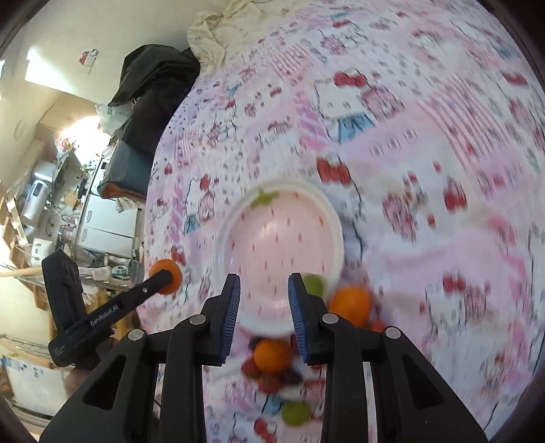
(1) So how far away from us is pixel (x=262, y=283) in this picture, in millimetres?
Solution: roughly 279 millimetres
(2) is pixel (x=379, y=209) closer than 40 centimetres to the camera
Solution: yes
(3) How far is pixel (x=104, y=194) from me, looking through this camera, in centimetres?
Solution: roughly 48.1 centimetres
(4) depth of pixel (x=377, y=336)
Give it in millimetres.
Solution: roughly 67 millimetres
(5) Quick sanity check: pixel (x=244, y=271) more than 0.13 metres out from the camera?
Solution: yes
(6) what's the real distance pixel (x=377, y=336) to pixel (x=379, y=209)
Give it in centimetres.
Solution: roughly 15.6 centimetres
